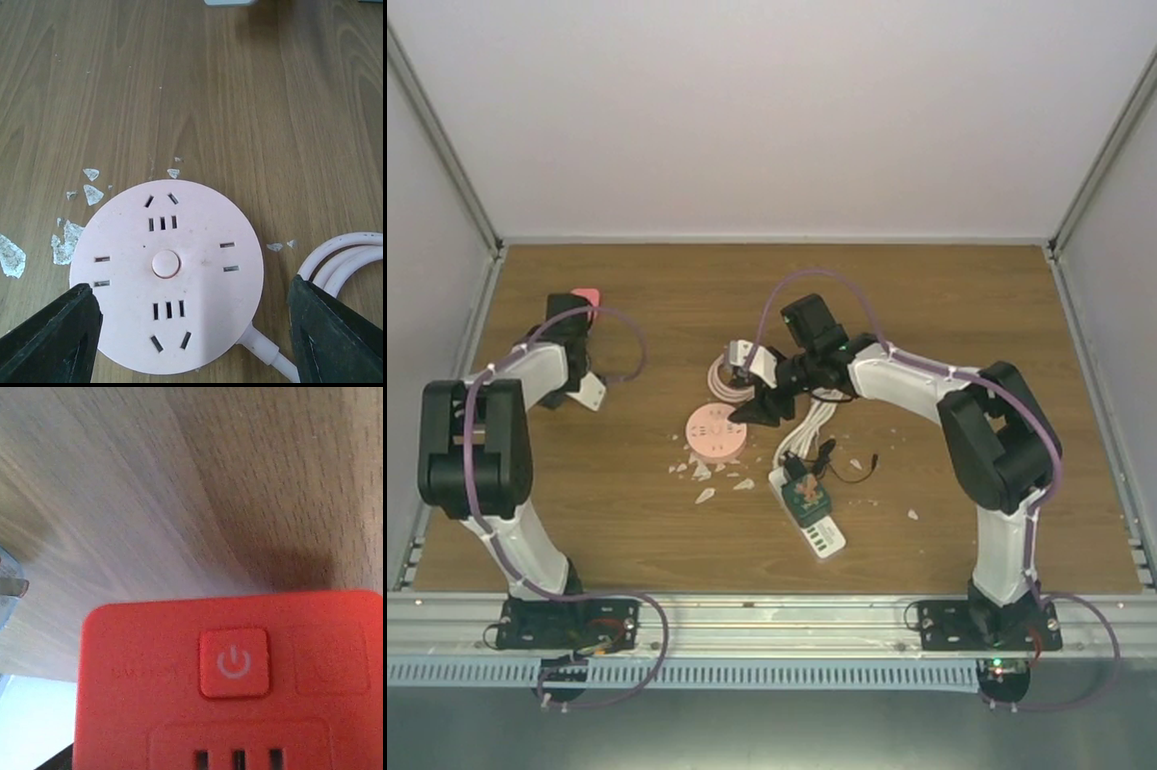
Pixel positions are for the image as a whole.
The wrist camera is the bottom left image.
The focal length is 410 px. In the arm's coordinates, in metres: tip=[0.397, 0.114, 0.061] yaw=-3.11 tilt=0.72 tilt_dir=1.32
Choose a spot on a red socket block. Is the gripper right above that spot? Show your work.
Red socket block: at (237, 768)
Where the gripper would land: (281, 584)
Error right in the image ≈ 0.000 m
Error up in the image ≈ 0.022 m (measured in the arm's xy plane; from this camera angle, the point appears below the landing spot)
Image right, in the arm's axes = (cos(yaw), sin(yaw)) = (cos(-3.11), sin(-3.11)) = (-1.000, -0.032)
Image up, in the arm's axes = (-sin(yaw), cos(yaw)) = (0.032, -1.000)
Move = error right × image right + error up × image up = 0.000 × (-1.000, -0.032) + 0.022 × (0.032, -1.000) = (0.001, -0.022) m
Target = tip + move = (0.397, 0.114) + (0.001, -0.022) = (0.398, 0.092) m
Distance to move = √(0.001² + (-0.022)²) = 0.022 m
Lined up (within 0.02 m)? 0.022 ≥ 0.02, so no
